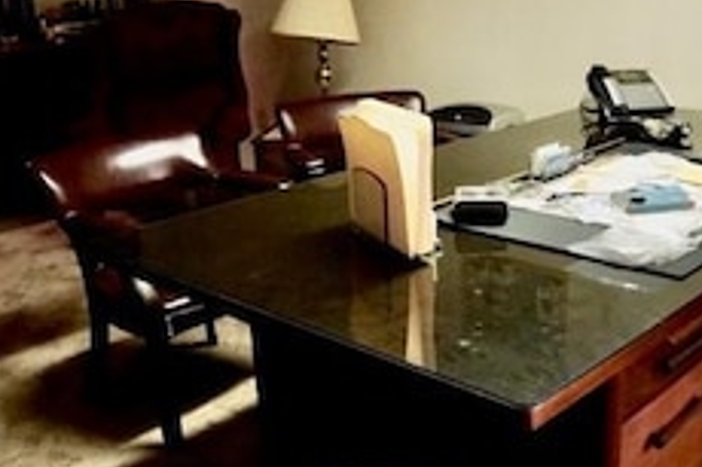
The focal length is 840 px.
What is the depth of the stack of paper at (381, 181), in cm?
148.6
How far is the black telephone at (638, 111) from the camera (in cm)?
237.0
